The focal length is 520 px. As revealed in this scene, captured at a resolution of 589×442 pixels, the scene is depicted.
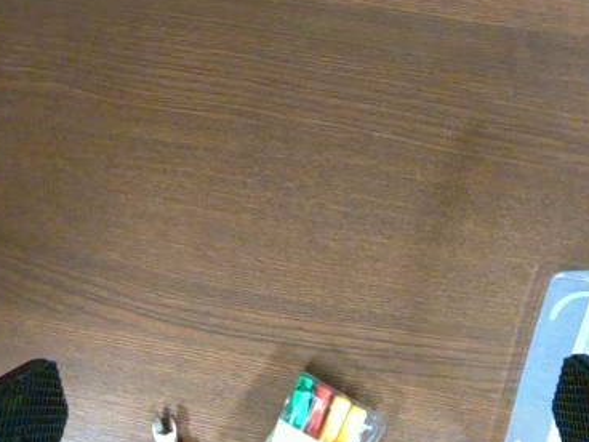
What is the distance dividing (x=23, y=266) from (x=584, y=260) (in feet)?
1.408

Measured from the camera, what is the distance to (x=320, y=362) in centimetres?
38.9

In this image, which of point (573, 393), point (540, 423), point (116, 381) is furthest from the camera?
point (116, 381)

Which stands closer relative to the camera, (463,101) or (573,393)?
(573,393)

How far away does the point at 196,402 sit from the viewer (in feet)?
1.297

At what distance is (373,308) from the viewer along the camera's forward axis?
1.273ft

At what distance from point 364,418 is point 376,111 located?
227 mm

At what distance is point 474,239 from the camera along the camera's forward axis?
1.262 ft

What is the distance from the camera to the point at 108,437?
39.9 centimetres

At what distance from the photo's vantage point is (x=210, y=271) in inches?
15.77

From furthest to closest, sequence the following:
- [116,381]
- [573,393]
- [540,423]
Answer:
[116,381]
[540,423]
[573,393]

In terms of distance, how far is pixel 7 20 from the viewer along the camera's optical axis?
42.9 centimetres

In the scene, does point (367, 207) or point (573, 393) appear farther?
point (367, 207)

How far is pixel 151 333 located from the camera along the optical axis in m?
0.402

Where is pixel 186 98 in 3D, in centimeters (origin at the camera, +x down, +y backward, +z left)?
(-9.7, -41.1, 8.5)

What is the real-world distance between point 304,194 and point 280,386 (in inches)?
5.68

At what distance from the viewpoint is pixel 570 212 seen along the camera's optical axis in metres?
0.380

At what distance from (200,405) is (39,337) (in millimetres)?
137

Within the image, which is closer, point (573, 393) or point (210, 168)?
point (573, 393)

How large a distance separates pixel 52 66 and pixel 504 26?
0.363 m

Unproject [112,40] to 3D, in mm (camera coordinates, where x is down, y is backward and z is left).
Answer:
(-146, -420, 147)

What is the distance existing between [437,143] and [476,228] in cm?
7.0

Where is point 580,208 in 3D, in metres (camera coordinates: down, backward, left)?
(-0.009, -0.379, -0.214)
